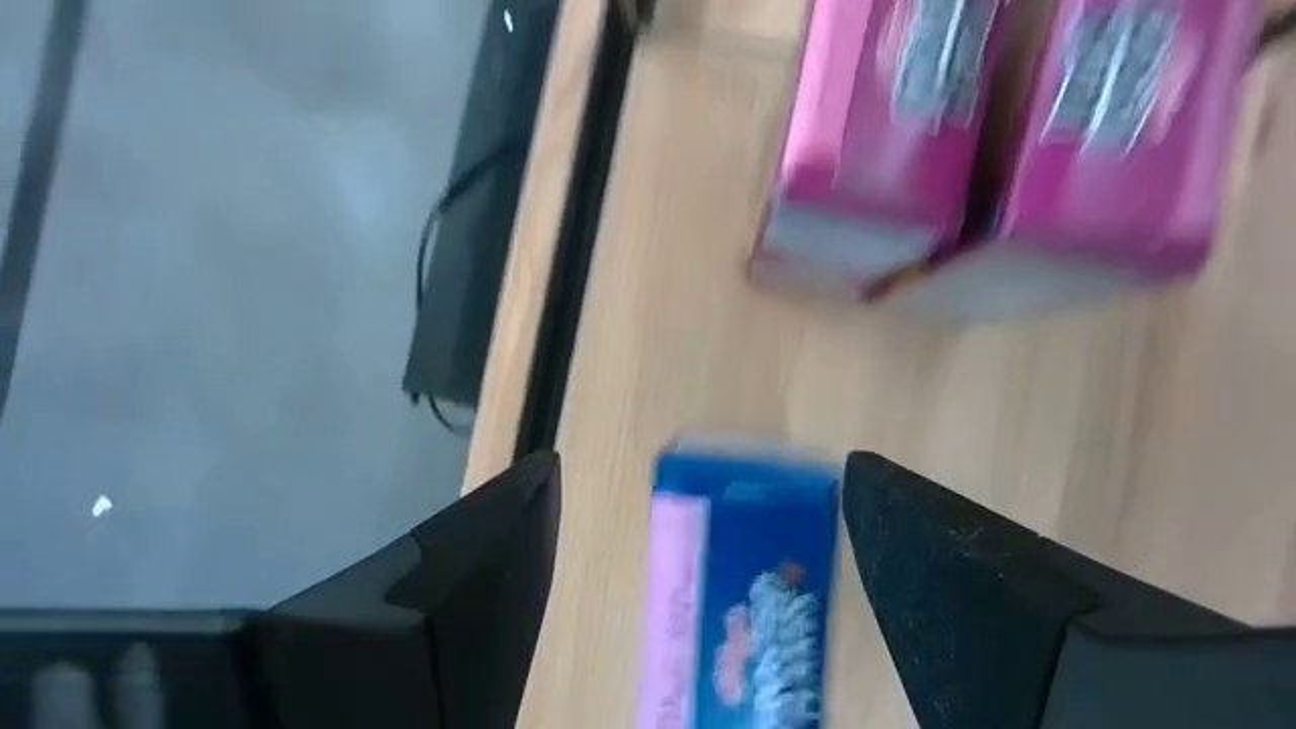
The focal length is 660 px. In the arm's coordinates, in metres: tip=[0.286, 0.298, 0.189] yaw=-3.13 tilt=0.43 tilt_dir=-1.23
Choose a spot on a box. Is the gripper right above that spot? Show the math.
Box: pixel (744, 503)
Going straight down, the gripper lands at: (720, 470)
Error right in the image ≈ 0.005 m
Error up in the image ≈ -0.006 m
Image right, in the arm's axes = (cos(yaw), sin(yaw)) = (cos(-3.13), sin(-3.13)) = (-1.000, -0.012)
Image up, in the arm's axes = (-sin(yaw), cos(yaw)) = (0.012, -1.000)
Move = error right * image right + error up * image up = 0.005 * (-1.000, -0.012) + (-0.006) * (0.012, -1.000) = (-0.005, 0.006) m
Goal = tip + move = (0.286, 0.298) + (-0.005, 0.006) = (0.281, 0.304) m
Distance to move = sqrt((-0.005)^2 + 0.006^2) = 0.008 m
Lined up (within 0.02 m)? 0.008 < 0.02, so yes
